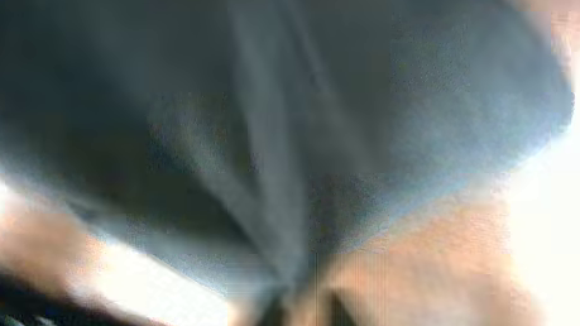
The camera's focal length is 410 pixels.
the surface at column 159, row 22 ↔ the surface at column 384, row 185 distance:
12.4 centimeters
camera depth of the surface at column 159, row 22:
18.2 centimeters
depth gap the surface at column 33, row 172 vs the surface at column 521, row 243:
8.7 centimeters
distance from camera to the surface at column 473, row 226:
17.9 centimeters
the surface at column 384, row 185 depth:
18.3 centimeters
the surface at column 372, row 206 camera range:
19.2 centimeters
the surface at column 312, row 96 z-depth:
17.4 centimeters
